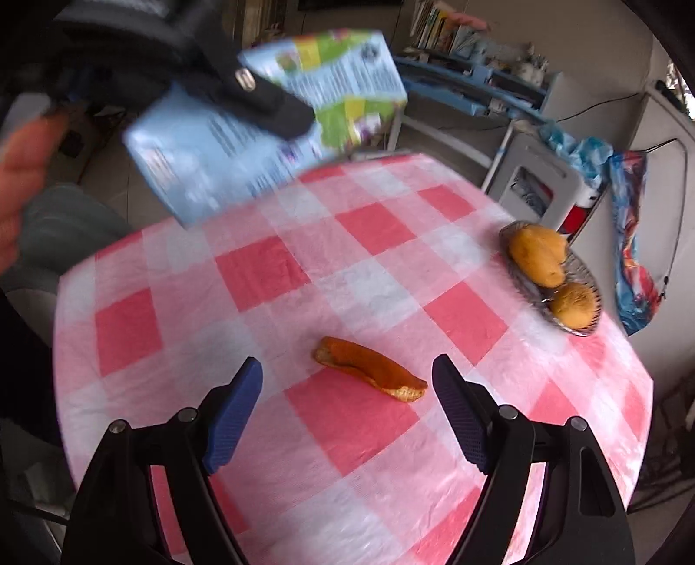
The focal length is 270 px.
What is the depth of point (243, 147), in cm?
8.1
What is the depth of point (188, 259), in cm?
16.9
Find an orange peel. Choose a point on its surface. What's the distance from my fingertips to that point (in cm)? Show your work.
Where the fingertips would meet: pixel (349, 365), depth ≈ 12.9 cm
Orange peel: pixel (369, 369), depth ≈ 13.5 cm
Forward = object depth − fingertip depth = 13.5 − 12.9 = 0.6 cm
Right of the fingertips ≈ 1.0 cm
Down from the fingertips ≈ 0.4 cm
Total distance = √(forward² + right² + down²) = √(0.6² + 1.0² + 0.4²) = 1.2 cm
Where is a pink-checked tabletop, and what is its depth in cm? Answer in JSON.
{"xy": [382, 270], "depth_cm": 19.4}
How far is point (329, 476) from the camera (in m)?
0.106
